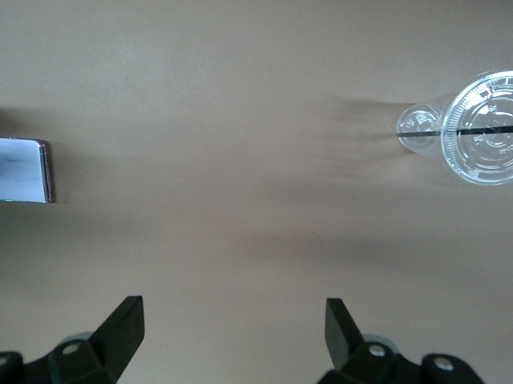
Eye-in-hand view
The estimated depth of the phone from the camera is 41 cm.
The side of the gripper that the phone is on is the left.
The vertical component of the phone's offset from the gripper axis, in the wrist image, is 5 cm up.
